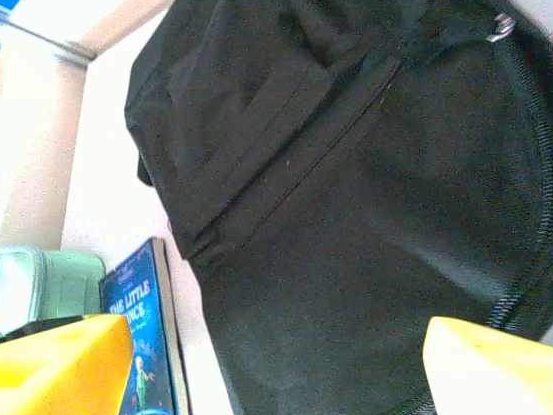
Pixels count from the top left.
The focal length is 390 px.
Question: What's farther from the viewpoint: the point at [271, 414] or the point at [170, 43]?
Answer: point at [170, 43]

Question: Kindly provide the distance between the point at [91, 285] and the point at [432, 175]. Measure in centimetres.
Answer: 47.4

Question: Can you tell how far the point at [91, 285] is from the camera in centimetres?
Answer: 52.2

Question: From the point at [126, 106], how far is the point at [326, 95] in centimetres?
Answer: 27.2

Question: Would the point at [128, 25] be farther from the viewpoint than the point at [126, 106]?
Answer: Yes.

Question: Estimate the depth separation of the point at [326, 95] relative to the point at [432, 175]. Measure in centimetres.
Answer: 6.4

